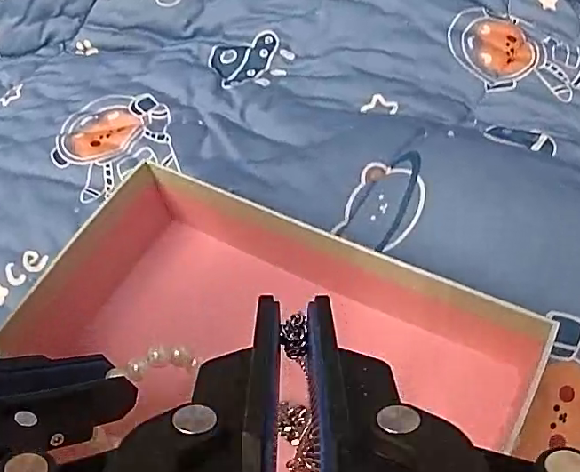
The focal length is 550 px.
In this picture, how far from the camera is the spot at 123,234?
~10.3 in.
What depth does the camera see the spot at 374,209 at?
~10.5 in.
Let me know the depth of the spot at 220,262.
~10.9 in.
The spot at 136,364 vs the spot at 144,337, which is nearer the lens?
The spot at 136,364.
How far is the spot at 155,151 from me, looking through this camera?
~12.5 in.
